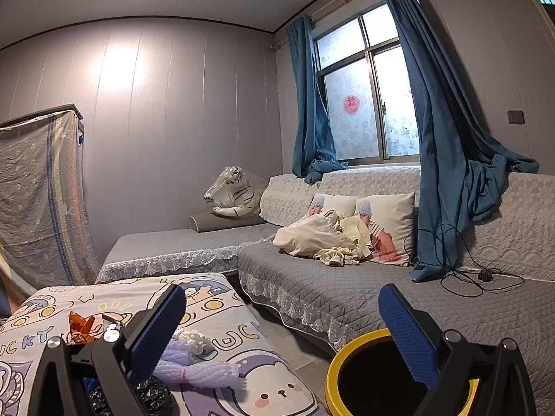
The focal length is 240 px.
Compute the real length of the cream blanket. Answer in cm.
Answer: It's about 48.9 cm long.
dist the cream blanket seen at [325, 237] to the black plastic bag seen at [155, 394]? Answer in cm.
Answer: 108.0 cm
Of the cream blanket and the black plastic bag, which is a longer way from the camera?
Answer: The cream blanket, I'd say.
